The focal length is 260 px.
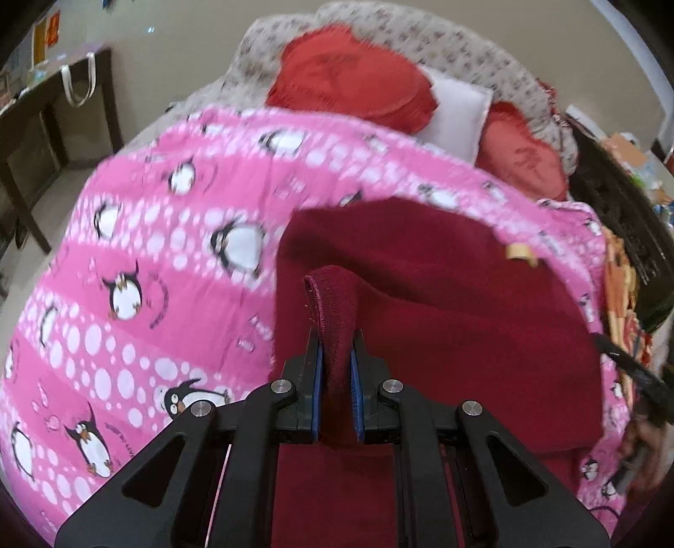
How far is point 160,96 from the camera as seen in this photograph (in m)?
0.886

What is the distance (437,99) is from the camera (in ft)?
1.703

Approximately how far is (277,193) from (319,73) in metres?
0.485

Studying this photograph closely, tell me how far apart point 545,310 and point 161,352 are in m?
0.356

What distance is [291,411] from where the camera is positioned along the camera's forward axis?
0.070 metres

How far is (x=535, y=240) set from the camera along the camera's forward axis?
260 mm

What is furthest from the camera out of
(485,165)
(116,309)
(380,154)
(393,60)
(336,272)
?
(485,165)

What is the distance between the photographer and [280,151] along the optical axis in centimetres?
25.0

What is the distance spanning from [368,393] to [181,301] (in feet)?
0.577

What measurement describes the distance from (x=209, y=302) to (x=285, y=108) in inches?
21.42

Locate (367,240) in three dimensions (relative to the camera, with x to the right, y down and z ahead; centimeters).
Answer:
(2.7, -2.9, 20.5)

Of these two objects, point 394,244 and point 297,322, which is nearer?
point 297,322

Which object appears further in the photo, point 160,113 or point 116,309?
point 160,113

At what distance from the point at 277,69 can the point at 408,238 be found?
0.729 metres

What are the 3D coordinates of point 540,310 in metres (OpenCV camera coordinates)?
(0.212, 0.035, 0.202)

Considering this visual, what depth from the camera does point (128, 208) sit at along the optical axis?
0.212 meters

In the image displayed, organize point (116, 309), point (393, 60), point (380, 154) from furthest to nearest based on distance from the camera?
point (393, 60), point (380, 154), point (116, 309)

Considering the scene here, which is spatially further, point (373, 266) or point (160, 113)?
point (160, 113)

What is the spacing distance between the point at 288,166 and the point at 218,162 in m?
0.077

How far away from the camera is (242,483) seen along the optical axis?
4.1 centimetres

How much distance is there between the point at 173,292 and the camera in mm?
187

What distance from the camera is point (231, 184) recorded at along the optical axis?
0.226m

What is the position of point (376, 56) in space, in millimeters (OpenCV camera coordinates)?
(103, -528, 452)
